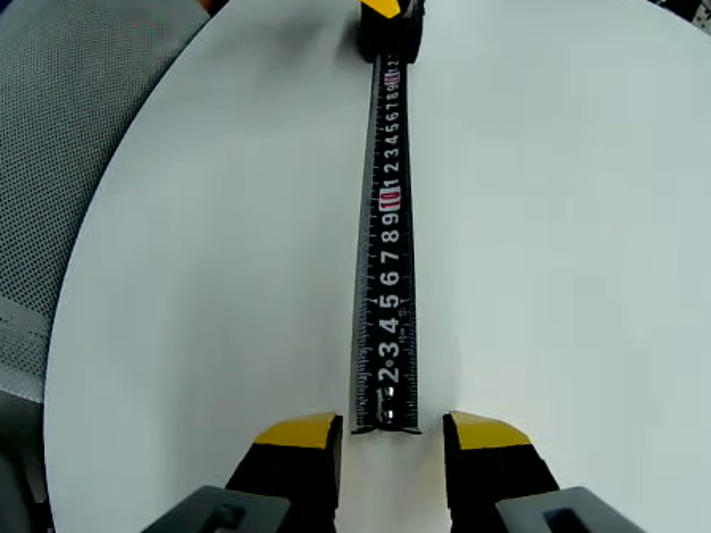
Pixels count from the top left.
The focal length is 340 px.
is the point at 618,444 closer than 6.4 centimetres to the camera no
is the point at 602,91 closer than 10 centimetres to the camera no
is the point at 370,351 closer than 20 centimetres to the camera yes
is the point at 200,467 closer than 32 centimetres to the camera yes
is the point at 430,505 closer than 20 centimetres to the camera yes
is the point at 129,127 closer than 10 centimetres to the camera no
